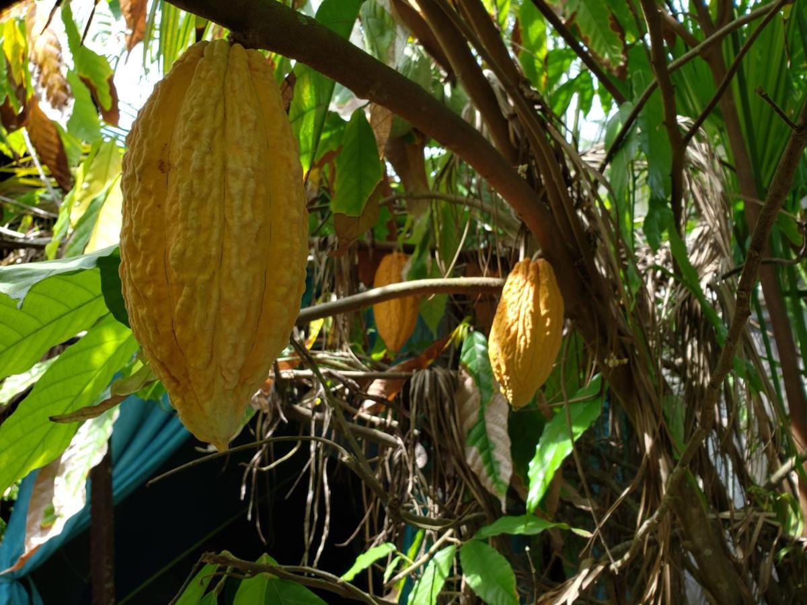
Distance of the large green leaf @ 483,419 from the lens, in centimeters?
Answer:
It's about 121.6 centimeters away.
